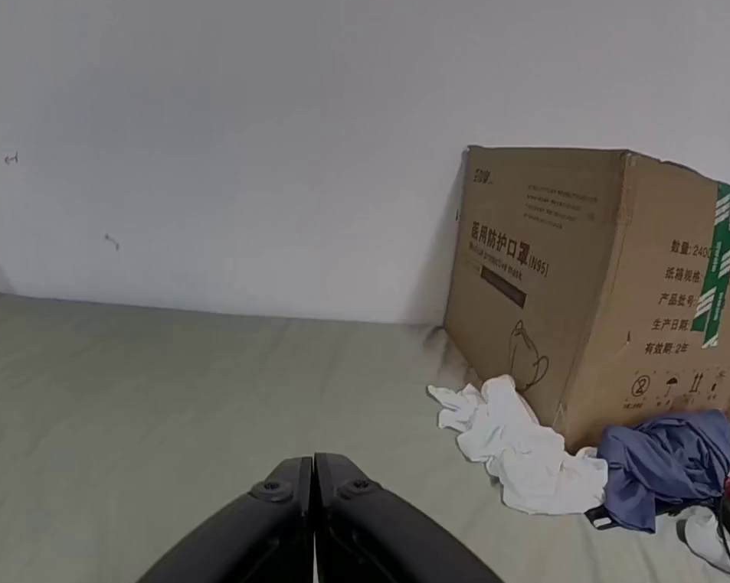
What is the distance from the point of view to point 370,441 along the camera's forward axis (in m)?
0.668

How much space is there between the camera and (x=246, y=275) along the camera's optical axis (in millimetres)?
1114

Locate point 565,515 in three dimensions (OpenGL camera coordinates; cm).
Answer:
(28.8, -31.4, -52.7)

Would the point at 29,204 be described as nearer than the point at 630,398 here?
No

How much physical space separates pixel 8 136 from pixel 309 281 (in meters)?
0.970

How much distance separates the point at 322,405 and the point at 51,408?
47.1cm

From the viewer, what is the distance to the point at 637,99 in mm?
1110

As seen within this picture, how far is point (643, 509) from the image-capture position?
1.691ft

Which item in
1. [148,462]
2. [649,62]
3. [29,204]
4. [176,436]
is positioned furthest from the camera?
[649,62]

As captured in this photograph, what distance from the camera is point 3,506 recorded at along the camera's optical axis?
366mm

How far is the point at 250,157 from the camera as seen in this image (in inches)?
40.33

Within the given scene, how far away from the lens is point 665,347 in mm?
618

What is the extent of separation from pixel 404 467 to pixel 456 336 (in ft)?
1.802

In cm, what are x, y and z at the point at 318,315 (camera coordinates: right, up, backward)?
(-12.6, -6.6, -117.6)

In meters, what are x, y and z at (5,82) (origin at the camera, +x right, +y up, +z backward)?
(-0.992, 0.584, -0.837)

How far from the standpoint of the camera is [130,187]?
996 millimetres

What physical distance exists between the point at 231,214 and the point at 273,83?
35.1 centimetres

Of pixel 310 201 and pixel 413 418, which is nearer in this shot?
pixel 413 418

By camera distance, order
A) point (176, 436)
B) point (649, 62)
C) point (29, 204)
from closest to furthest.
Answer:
1. point (176, 436)
2. point (29, 204)
3. point (649, 62)

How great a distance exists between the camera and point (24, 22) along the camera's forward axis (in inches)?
31.25

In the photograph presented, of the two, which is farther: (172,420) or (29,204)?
(29,204)

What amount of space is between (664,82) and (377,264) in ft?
3.688

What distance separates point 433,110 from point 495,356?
24.81 inches
